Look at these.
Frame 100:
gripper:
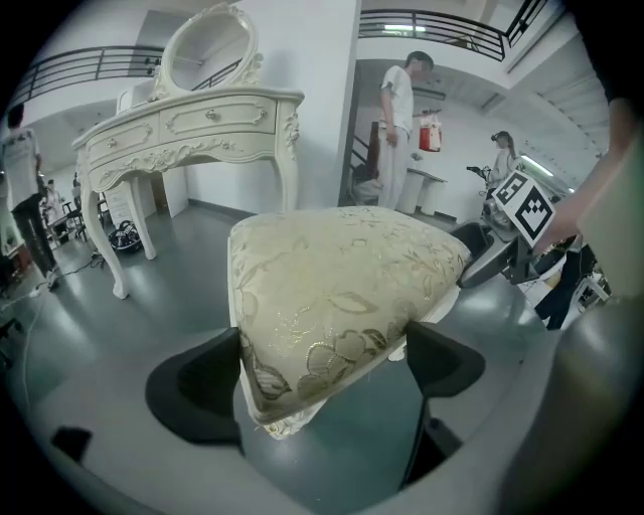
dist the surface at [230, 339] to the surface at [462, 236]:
365mm
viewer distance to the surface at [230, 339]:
71mm
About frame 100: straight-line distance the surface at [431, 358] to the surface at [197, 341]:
122mm
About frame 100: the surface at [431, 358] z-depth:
63mm
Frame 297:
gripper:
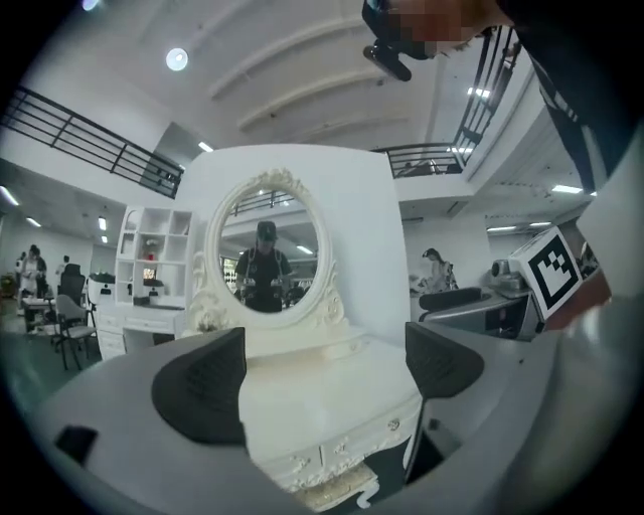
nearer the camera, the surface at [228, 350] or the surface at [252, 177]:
the surface at [228, 350]
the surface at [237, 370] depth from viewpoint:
66mm
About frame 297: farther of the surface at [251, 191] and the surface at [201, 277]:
the surface at [251, 191]
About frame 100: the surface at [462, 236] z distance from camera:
230mm
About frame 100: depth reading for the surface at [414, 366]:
75mm
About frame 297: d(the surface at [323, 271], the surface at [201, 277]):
502mm
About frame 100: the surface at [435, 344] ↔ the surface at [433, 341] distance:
2mm
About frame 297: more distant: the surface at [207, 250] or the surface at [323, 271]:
the surface at [323, 271]
